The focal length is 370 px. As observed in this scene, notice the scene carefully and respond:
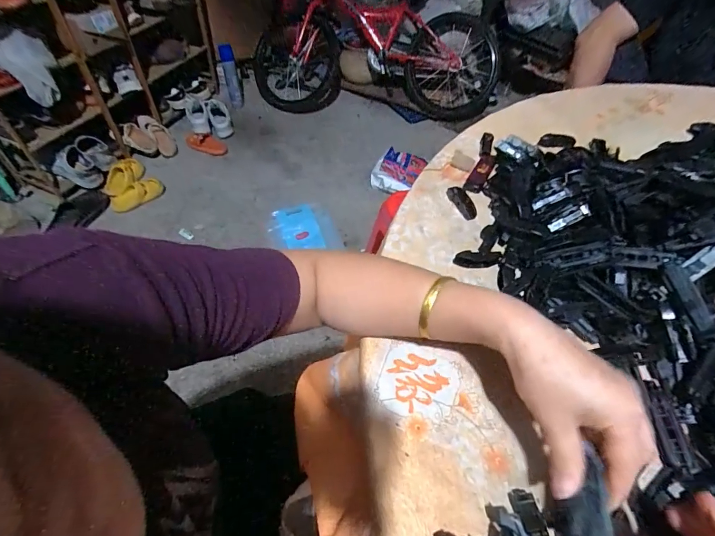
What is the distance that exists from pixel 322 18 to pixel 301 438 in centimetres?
173.1

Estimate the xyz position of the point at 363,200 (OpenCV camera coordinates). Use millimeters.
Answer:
(25, -281, 1543)

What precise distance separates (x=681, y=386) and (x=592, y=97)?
0.560 metres

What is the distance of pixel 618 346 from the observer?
13.59 inches

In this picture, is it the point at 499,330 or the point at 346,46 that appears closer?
the point at 499,330

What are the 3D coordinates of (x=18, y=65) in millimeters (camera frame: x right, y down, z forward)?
(-963, -576, 1057)

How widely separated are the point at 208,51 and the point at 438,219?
4.622 ft

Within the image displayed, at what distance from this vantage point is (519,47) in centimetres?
220.5

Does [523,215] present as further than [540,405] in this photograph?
Yes

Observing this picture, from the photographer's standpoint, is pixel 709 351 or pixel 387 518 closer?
pixel 387 518

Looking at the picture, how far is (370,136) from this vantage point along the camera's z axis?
1779 mm

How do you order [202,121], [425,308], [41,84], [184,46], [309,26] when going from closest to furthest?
[425,308]
[41,84]
[184,46]
[202,121]
[309,26]

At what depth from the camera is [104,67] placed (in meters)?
1.105

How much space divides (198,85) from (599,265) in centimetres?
159.8

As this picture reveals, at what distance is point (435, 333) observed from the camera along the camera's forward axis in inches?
12.14

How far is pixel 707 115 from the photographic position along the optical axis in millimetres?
622

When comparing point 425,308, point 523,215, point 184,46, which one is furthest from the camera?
point 184,46

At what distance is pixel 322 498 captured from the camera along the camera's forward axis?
39.1cm

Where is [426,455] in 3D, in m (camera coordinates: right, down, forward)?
(0.056, 0.151, 0.299)

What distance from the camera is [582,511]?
9.63 inches

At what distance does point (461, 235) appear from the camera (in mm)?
440

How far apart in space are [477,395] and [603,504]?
110 mm

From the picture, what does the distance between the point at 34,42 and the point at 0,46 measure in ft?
0.369
